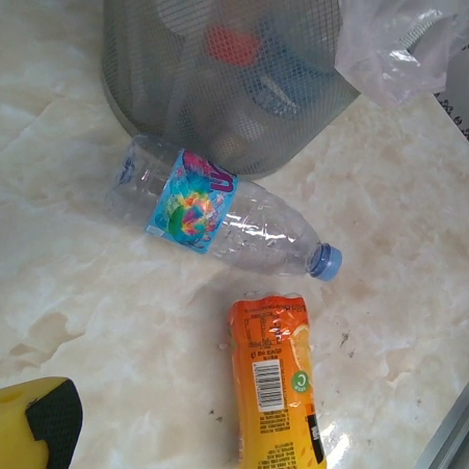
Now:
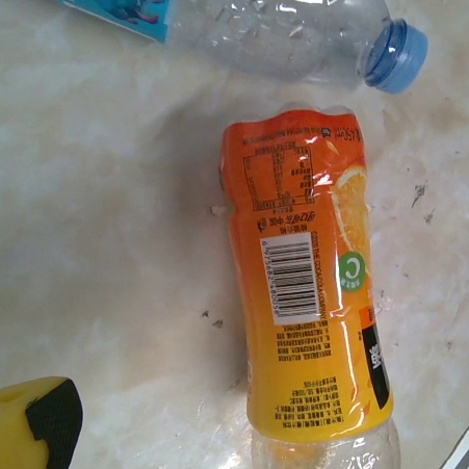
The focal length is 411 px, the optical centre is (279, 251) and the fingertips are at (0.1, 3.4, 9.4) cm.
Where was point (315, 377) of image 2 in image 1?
[281, 442]
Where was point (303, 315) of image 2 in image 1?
[274, 406]
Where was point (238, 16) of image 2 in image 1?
[238, 235]
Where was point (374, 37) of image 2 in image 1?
[313, 251]
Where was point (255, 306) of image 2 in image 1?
[247, 401]
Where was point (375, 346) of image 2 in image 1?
[315, 427]
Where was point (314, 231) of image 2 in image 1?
[281, 359]
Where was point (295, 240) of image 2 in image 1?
[271, 363]
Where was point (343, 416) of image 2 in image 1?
[297, 465]
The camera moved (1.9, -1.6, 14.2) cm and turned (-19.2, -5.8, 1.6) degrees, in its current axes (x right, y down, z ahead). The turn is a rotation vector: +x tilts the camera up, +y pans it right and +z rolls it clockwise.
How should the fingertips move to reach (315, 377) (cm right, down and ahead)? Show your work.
Same point in image 1: (281, 442)
Lens distortion: small
Corrected for the turn = (281, 442) rotated by (19.2, 5.8, -1.6) degrees = (324, 292)
Shift in y = 292 - 377 = -85 px
Pixels from centre = 292 - 251 = 41 px
Depth = (focal length * move down - pixels from centre * move ahead) / shift = (411 * (-1.6) - 41 * 14.2) / (-85) = (-657.6 - 582.2) / (-85) = -1239.8 / (-85) = 14.6 cm
Right of the camera = (x - centre x) * depth / focal length = (315 - 279) * 14.6 / 411 = 1.3 cm
Down from the camera = (y - centre y) * depth / focal length = (377 - 251) * 14.6 / 411 = 4.5 cm
Offset = (right, down, depth) - fingertips = (1.3, 4.5, 14.6) - (0.1, 3.4, 9.4) = (1.2, 1.1, 5.2) cm
Between the fingers? no
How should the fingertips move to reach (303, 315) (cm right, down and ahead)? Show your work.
Same point in image 1: (274, 406)
Lens distortion: small
Corrected for the turn = (274, 406) rotated by (19.2, 5.8, -1.6) degrees = (317, 261)
Shift in y = 261 - 315 = -54 px
Pixels from centre = 261 - 251 = 10 px
Depth = (focal length * move down - pixels from centre * move ahead) / shift = (411 * (-1.6) - 10 * 14.2) / (-54) = (-657.6 - 142) / (-54) = -799.6 / (-54) = 14.8 cm
Right of the camera = (x - centre x) * depth / focal length = (303 - 279) * 14.8 / 411 = 0.9 cm
Down from the camera = (y - centre y) * depth / focal length = (315 - 251) * 14.8 / 411 = 2.3 cm
Offset = (right, down, depth) - fingertips = (0.9, 2.3, 14.8) - (0.1, 3.4, 9.4) = (0.8, -1.1, 5.4) cm
Between the fingers? no
